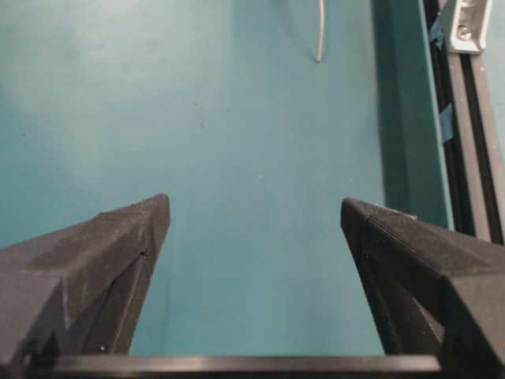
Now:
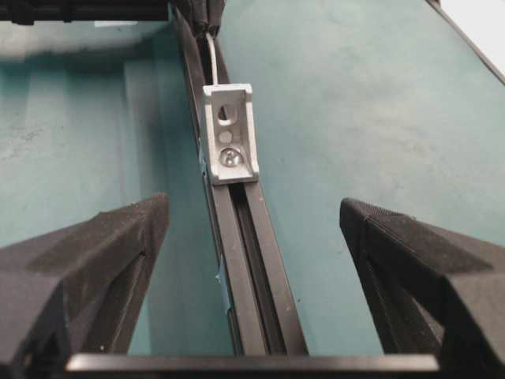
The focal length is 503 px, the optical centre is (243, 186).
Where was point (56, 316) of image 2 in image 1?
on the gripper
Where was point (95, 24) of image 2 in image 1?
out of view
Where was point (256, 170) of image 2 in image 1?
[483, 46]
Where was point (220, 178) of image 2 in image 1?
[455, 48]
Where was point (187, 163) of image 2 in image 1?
[408, 25]
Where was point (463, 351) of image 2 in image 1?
on the gripper
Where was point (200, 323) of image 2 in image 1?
[414, 146]
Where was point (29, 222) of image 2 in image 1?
[295, 53]
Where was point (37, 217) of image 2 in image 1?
[300, 51]
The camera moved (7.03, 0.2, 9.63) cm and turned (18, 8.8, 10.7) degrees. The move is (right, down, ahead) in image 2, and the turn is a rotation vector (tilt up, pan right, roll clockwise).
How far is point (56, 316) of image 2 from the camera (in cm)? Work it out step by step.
Same point in image 1: it moves with the camera, so can't triangulate
Depth ≈ 8.9 cm
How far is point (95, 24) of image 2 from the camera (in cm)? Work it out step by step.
Same point in image 1: out of view, so can't triangulate
Depth ≈ 33.5 cm
